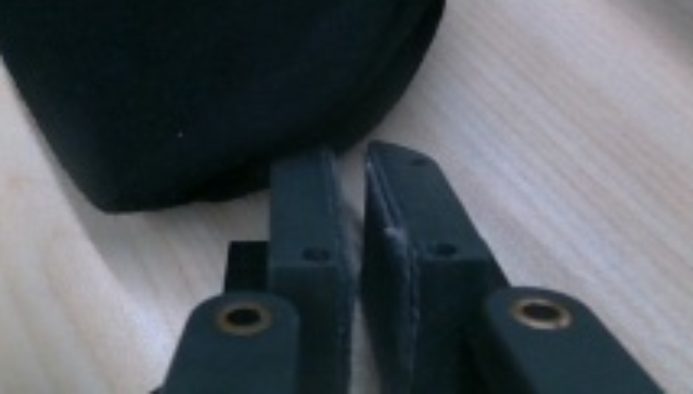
> Depth order question: does the spot at pixel x=99, y=278 come after the spot at pixel x=587, y=17 going away from the camera?
no
> From the camera's point of view, which is nearer: the spot at pixel x=684, y=63 or the spot at pixel x=382, y=174?
the spot at pixel x=382, y=174
> If I'm looking through this camera, how far away is the spot at pixel x=502, y=252, in millimeters? Roughly is fine.
approx. 116 millimetres
